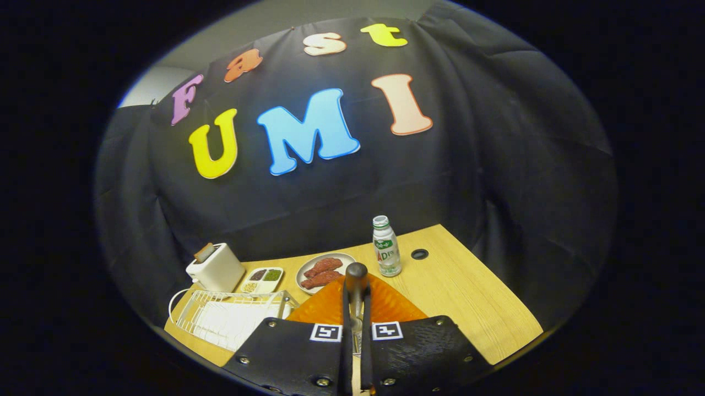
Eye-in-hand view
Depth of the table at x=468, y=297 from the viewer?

291mm

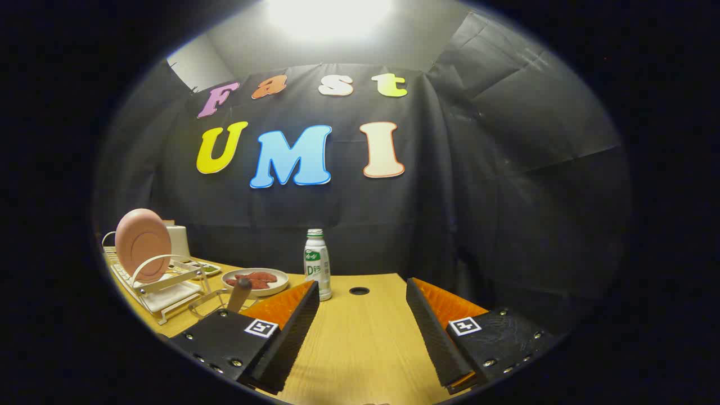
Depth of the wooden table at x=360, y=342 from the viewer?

191mm

